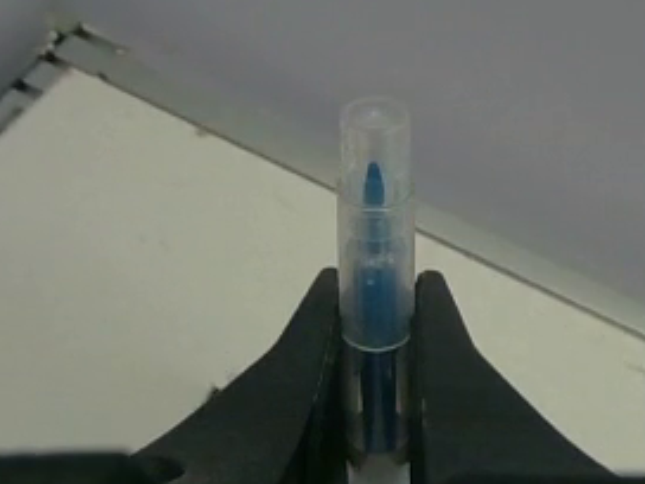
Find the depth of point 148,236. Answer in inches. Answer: 20.2 inches
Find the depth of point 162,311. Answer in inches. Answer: 19.2 inches
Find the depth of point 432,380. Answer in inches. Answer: 4.0 inches
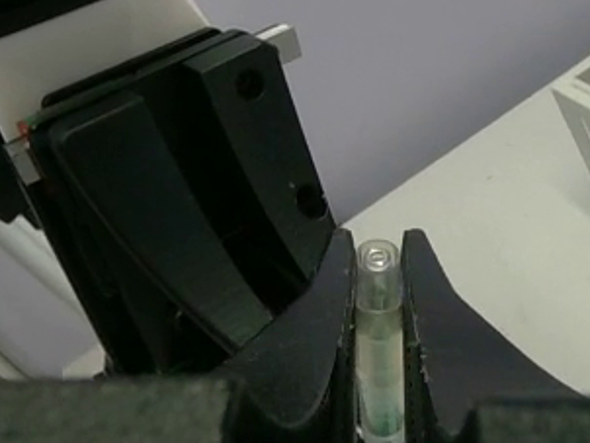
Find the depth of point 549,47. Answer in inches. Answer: 32.4 inches
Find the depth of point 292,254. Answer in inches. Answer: 7.5 inches
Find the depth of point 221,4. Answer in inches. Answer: 29.1 inches
